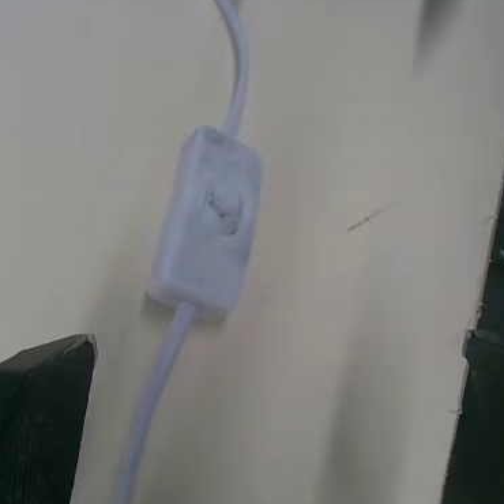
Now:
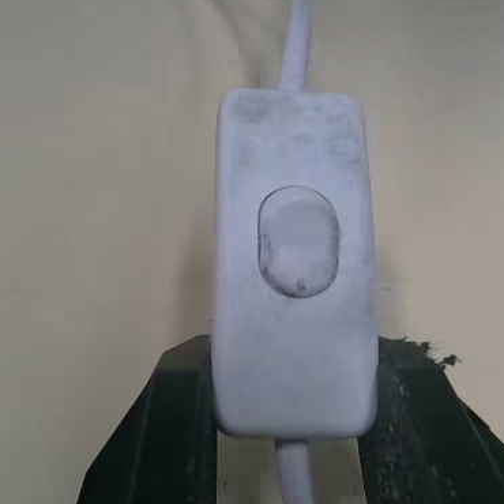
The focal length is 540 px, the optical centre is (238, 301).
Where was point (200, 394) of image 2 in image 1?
on the gripper
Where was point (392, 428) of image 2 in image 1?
on the gripper
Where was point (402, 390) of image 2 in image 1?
on the gripper
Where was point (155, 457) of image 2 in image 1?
on the gripper
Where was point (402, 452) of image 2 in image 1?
on the gripper
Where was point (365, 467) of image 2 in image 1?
on the gripper
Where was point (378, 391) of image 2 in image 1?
on the gripper
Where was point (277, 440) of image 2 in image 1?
on the gripper
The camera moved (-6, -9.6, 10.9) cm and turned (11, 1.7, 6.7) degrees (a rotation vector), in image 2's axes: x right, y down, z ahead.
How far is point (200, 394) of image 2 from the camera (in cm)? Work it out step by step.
In image 1: it moves with the camera, so can't triangulate
Depth ≈ 7.2 cm
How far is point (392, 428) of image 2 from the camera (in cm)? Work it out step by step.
In image 1: it moves with the camera, so can't triangulate
Depth ≈ 7.2 cm
